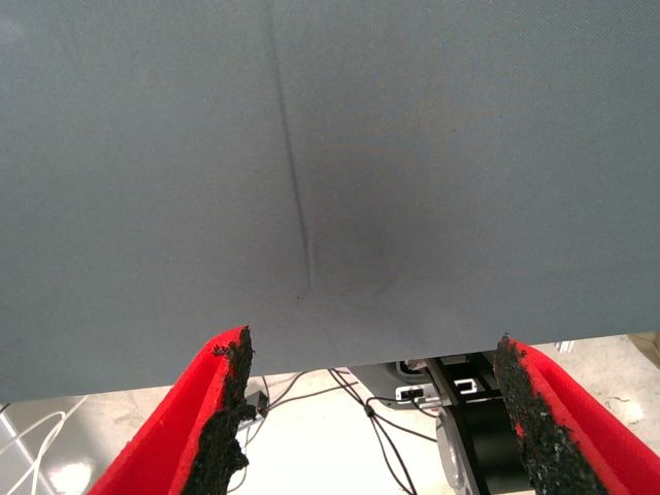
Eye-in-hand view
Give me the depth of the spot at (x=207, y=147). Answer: 23cm.
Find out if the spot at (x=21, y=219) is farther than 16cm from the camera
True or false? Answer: True.
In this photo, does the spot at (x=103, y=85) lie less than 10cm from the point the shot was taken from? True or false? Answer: False.
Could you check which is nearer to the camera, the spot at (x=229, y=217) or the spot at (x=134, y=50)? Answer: The spot at (x=134, y=50).
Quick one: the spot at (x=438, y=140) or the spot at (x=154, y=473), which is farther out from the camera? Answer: The spot at (x=438, y=140).
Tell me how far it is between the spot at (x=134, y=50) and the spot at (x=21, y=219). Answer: 13cm.
